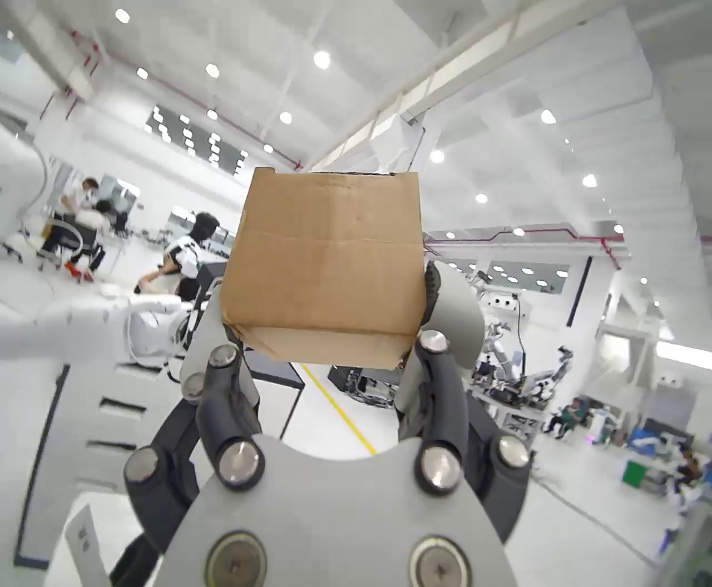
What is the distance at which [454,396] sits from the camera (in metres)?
0.072

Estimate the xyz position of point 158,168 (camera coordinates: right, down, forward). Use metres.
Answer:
(-3.909, -2.517, 5.616)

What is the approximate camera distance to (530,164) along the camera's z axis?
13.760 ft

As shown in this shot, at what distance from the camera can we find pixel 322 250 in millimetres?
109

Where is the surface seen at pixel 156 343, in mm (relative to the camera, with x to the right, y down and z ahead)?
(-307, 95, 440)

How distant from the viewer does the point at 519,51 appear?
8.473 feet

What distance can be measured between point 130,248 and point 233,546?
630.7 centimetres

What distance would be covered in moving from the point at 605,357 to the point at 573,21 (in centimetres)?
585.7

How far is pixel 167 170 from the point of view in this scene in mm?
5717

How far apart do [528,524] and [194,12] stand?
7.726 meters

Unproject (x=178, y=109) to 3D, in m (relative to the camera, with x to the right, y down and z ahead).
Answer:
(-3.590, -3.913, 5.722)

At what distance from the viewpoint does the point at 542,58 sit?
2618 millimetres

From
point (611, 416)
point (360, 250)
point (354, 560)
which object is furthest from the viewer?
point (611, 416)

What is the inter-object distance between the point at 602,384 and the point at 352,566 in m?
7.432

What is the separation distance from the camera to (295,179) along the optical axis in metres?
0.128

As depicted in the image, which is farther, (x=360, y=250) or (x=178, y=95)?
(x=178, y=95)

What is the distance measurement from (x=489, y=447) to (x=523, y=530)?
10.873ft

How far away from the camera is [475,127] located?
13.534ft

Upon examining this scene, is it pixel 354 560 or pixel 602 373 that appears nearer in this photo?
pixel 354 560

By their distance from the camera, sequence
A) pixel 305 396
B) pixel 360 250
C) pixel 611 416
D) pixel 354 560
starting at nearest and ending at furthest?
pixel 354 560 → pixel 360 250 → pixel 305 396 → pixel 611 416

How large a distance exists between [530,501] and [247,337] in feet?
13.310

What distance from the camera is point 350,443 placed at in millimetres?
2514

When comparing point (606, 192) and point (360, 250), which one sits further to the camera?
point (606, 192)
